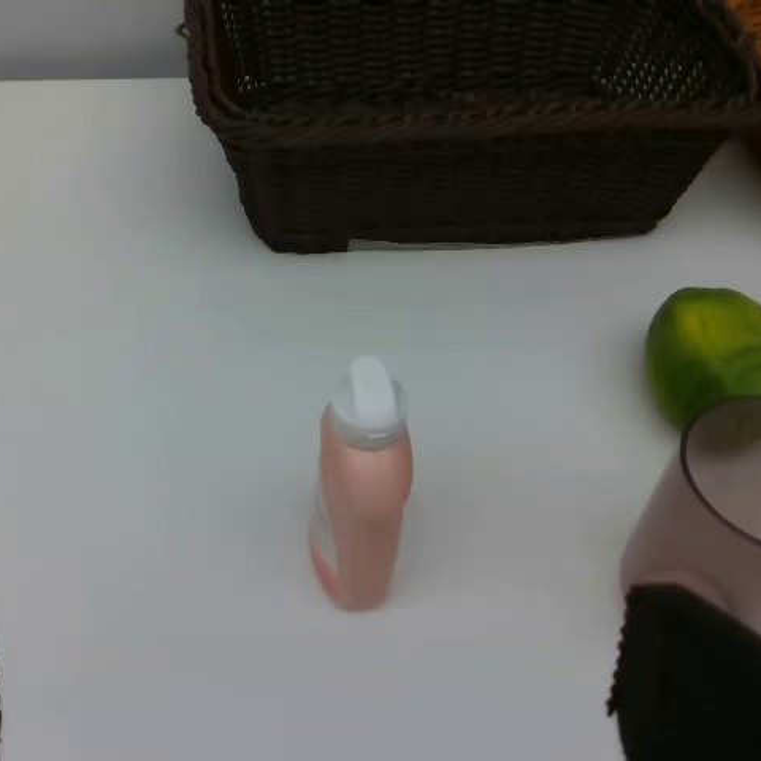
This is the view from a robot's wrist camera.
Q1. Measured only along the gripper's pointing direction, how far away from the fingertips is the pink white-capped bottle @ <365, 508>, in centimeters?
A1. 19.8 centimeters.

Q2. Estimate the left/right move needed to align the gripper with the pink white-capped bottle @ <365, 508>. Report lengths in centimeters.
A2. 2.9 centimeters to the right.

